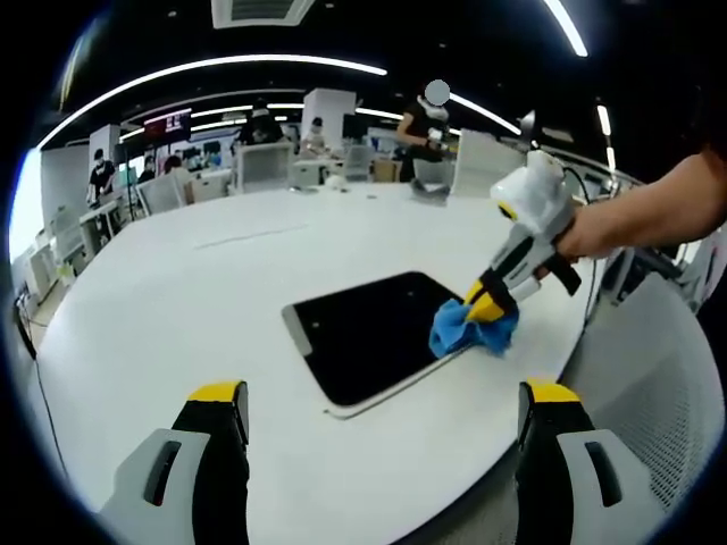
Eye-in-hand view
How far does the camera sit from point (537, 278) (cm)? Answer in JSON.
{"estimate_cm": 20.9}

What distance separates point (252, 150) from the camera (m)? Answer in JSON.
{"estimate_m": 1.472}

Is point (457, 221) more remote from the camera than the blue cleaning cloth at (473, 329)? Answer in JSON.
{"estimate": true}

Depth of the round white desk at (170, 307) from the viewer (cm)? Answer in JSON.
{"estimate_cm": 25.9}

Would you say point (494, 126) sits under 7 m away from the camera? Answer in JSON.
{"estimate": true}

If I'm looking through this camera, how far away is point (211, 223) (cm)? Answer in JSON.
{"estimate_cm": 58.8}

